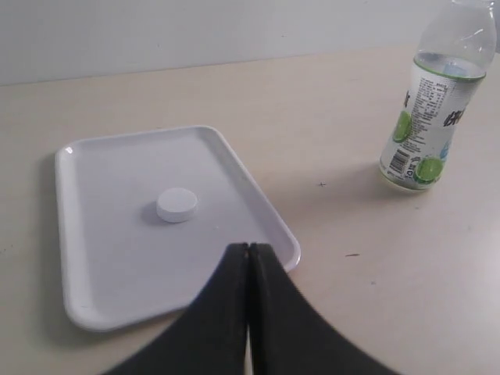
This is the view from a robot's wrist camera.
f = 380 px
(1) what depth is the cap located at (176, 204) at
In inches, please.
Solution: 15 inches
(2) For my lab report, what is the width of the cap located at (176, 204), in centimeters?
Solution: 4 centimeters
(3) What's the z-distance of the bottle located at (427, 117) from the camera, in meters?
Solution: 0.40 meters
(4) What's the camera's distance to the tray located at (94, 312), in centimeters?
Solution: 29 centimeters
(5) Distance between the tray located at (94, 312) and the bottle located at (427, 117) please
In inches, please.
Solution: 14 inches
